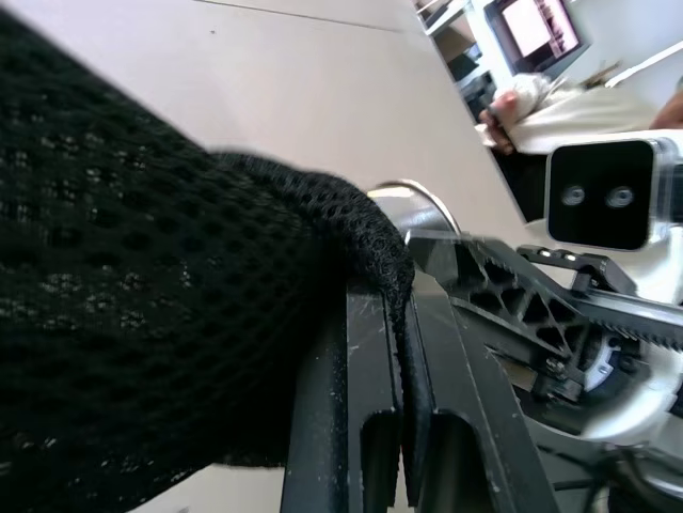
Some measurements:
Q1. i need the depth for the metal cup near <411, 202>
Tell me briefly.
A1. 13 centimeters.

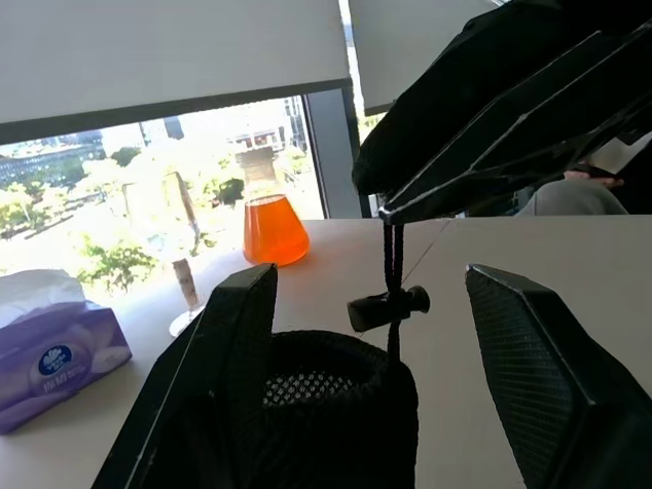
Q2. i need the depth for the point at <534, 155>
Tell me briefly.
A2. 8 centimeters.

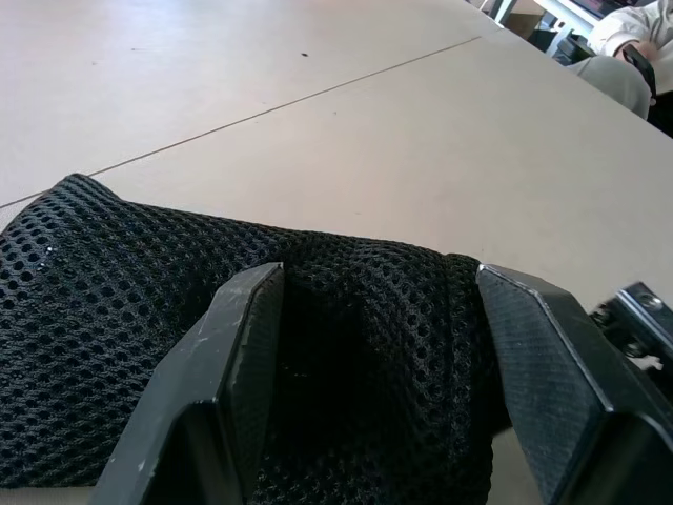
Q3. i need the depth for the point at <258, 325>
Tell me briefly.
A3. 7 centimeters.

